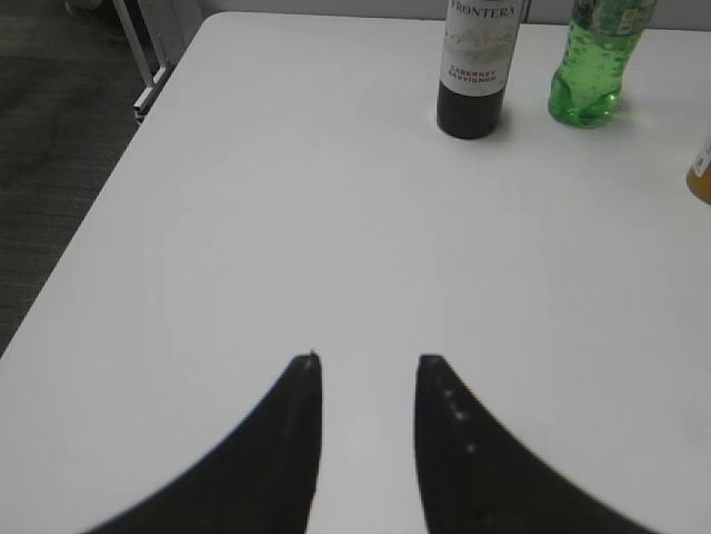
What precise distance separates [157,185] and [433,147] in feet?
0.857

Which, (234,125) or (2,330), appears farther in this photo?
(2,330)

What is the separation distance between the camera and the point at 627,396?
1.160 feet

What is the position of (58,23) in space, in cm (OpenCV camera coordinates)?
(-122.1, -92.4, 223.7)

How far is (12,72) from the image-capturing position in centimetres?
201.8

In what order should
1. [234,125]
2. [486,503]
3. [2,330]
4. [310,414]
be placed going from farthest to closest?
[2,330] > [234,125] > [310,414] > [486,503]

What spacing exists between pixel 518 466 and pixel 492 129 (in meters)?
0.484

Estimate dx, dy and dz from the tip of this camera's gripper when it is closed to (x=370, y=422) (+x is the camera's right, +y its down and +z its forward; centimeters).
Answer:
(0.6, 7.7, 23.1)

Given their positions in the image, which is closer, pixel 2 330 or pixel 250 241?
pixel 250 241

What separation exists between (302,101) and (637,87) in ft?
1.130

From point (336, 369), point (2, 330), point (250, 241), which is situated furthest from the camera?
point (2, 330)

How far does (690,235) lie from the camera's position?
0.435 metres

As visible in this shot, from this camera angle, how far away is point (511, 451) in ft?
0.264

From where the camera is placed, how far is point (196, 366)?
38.2 cm

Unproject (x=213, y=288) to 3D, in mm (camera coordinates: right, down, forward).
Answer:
(-113, 29, 425)

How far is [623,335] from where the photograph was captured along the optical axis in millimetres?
382

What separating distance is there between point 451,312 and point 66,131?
1.750m

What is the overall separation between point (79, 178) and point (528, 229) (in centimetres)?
152.1

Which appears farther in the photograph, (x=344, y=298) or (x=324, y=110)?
(x=324, y=110)

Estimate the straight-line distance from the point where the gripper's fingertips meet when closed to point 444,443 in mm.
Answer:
34

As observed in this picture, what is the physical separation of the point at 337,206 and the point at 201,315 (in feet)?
0.486

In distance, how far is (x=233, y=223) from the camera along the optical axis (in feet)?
1.544

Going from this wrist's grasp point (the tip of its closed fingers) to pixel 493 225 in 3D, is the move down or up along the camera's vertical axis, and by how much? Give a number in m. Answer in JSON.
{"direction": "up", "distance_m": 0.054}

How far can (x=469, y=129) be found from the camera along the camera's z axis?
0.512 m

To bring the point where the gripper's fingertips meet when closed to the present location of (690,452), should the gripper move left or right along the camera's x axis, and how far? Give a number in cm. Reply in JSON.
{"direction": "right", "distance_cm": 19.7}

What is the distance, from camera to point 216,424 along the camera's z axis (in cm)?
35.4

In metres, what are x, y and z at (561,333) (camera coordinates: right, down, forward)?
(0.143, 0.057, 0.385)
